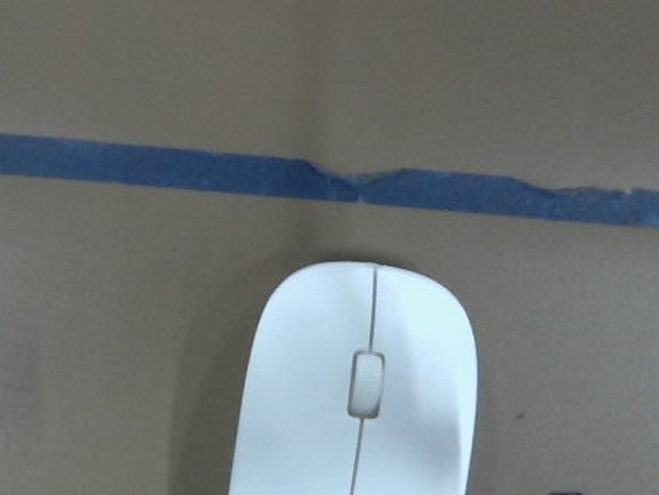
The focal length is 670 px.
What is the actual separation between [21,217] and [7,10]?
5.0 centimetres

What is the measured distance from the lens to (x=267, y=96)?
0.554ft

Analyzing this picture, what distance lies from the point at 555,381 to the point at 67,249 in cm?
13.6

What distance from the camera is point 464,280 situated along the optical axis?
18.1cm

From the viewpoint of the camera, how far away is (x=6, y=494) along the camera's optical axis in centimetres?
17.7

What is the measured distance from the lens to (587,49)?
0.18 m

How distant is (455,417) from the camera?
16.6 centimetres

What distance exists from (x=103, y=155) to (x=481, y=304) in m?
0.11

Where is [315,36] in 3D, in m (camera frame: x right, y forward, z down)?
(-0.004, 0.168, -0.052)

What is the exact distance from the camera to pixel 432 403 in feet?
0.54

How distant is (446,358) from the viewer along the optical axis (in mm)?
166

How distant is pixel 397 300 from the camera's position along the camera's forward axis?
16.5cm

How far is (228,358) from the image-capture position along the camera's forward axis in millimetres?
178

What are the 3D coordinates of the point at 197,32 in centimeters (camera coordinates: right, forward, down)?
(-3.2, 16.5, -5.3)

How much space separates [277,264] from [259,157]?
28mm

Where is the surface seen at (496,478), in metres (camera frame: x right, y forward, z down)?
(0.047, 0.191, 0.065)

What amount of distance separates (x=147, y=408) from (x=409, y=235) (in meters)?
0.08

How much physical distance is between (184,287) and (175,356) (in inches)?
0.75
